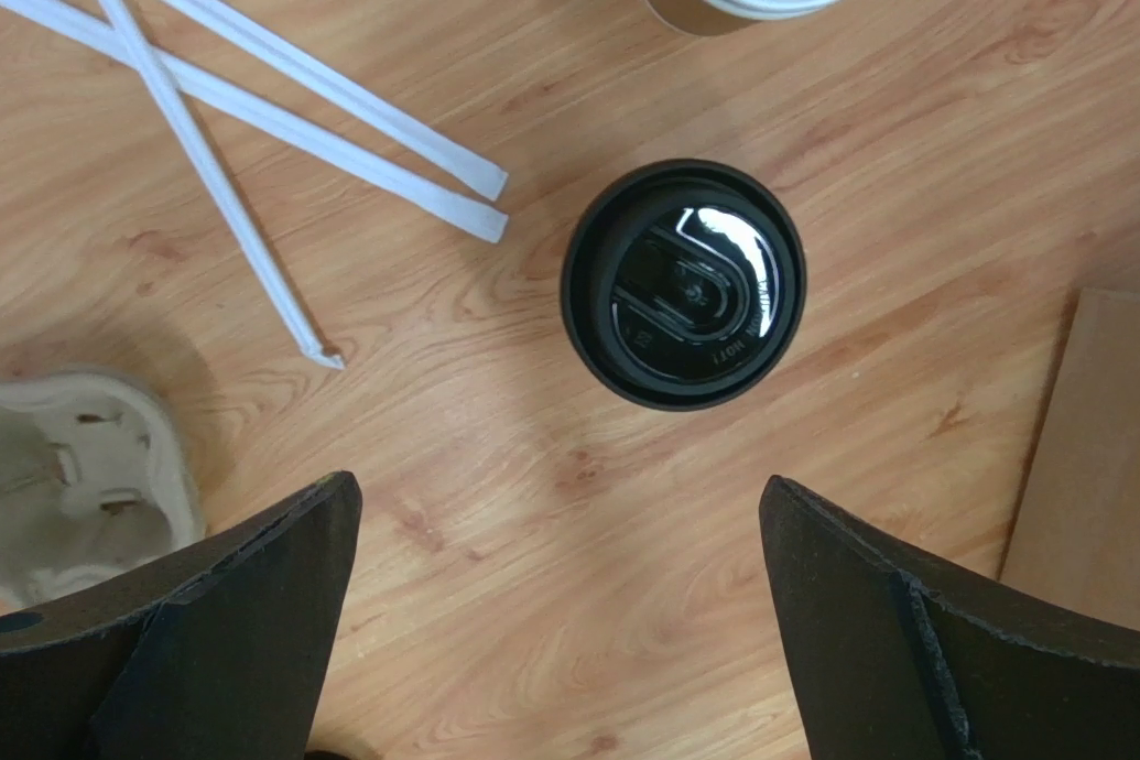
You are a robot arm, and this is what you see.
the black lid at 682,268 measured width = 8 centimetres
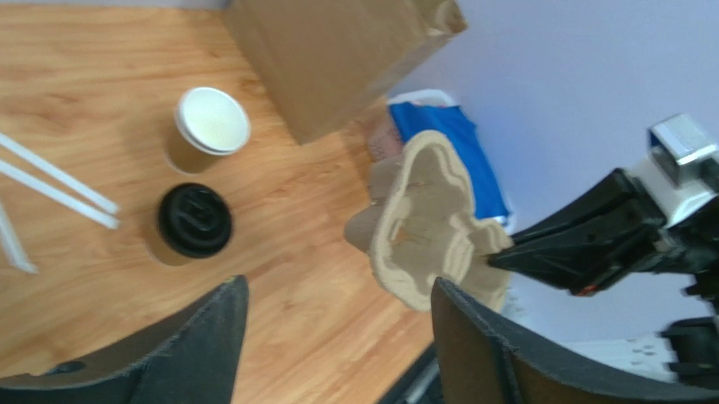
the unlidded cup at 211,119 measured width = 11 centimetres
